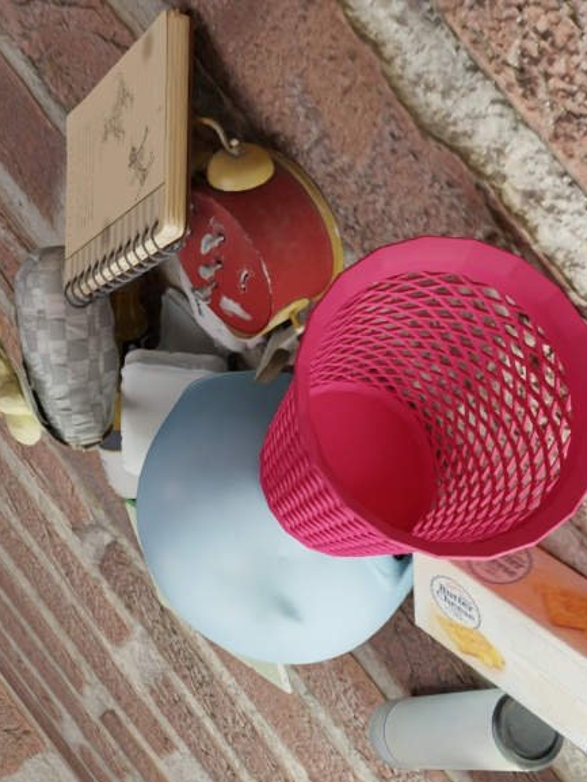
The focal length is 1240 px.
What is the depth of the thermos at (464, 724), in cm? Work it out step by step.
Edge pixels: (368, 734), (560, 735)
Actual span across the view ≈ 16.4 cm
Span in the image = √((560 - 368)² + (735 - 734)²) = 192 px
Distance = focal length · actual span / span in the image = 1240 · 16.4 / 192 = 105.9 cm
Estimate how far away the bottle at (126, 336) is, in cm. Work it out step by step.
Edge pixels: (116, 289), (118, 430)
Actual span across the view ≈ 13.2 cm
Span in the image = √((118 - 116)² + (430 - 289)²) = 141 px
Distance = focal length · actual span / span in the image = 1240 · 13.2 / 141 = 116.1 cm
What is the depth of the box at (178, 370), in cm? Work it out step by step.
Edge pixels: (225, 356), (127, 471)
Actual span across the view ≈ 14.0 cm
Span in the image = √((225 - 127)² + (471 - 356)²) = 151 px
Distance = focal length · actual span / span in the image = 1240 · 14.0 / 151 = 115.0 cm
